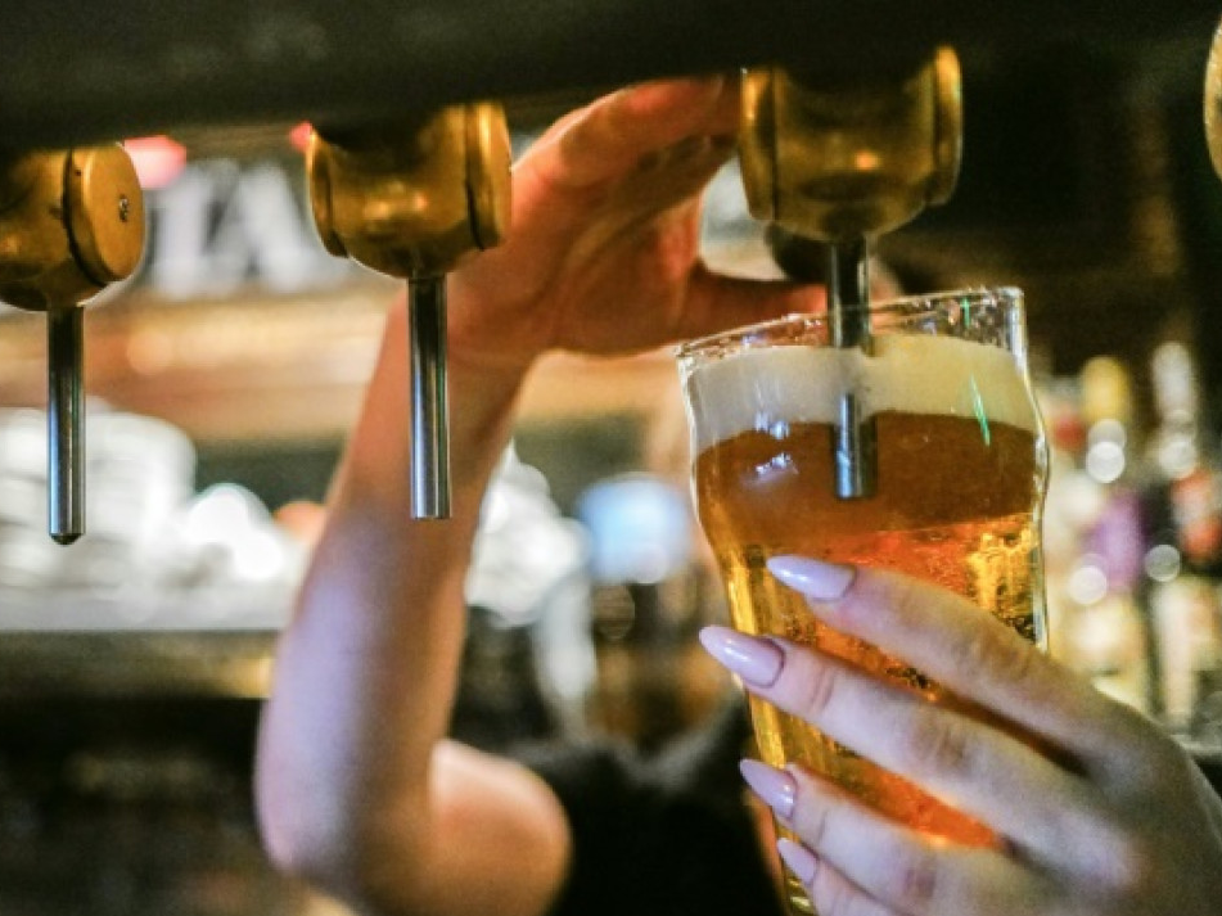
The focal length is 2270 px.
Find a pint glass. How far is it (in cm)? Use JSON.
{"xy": [910, 501], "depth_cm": 56.4}
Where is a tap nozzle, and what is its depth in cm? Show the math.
Position in the image: (851, 188)
Opposite edges: (841, 497), (855, 72)
Size in pixels = √((855 − 841)² + (497 − 72)²) = 425 px
Actual size ≈ 9.2 cm
Depth = focal length × actual size ÷ size in pixels = 2270 × 9.2 ÷ 425 = 49.1 cm
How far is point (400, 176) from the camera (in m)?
0.513
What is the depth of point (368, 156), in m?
0.515
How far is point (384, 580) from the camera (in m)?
0.888
